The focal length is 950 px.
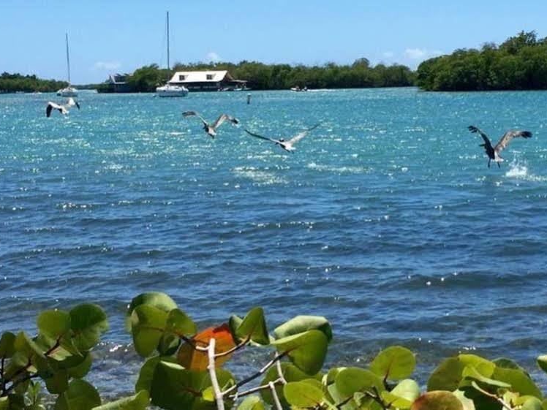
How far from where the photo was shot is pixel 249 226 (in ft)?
63.0

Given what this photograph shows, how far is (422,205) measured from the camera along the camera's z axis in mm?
21878

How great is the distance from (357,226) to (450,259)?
12.5 ft

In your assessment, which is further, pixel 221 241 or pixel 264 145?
pixel 264 145

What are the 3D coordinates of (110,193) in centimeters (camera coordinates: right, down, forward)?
(-440, -32, 2575)

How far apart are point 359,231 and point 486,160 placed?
16.8m

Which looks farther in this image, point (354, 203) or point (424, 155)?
point (424, 155)

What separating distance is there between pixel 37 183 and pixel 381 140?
72.0ft

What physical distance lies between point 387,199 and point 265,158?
44.9 ft

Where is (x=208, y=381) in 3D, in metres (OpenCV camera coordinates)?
(-0.13, 0.34, 1.86)

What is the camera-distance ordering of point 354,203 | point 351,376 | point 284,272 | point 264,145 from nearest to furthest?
point 351,376 → point 284,272 → point 354,203 → point 264,145

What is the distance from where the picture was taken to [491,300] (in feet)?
41.2

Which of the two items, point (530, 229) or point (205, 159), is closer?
point (530, 229)

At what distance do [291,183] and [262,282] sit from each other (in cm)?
1297

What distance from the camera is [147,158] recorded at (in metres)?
37.6

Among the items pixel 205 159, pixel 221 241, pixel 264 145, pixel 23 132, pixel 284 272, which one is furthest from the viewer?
pixel 23 132

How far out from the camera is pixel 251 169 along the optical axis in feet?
103

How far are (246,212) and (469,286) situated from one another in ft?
28.3

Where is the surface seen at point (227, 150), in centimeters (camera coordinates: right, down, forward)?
(-202, -239, 4137)

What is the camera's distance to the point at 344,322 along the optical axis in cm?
1151

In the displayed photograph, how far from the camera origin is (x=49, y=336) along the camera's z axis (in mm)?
2009

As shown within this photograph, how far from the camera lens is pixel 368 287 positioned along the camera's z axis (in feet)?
43.8

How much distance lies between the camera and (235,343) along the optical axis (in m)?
1.85
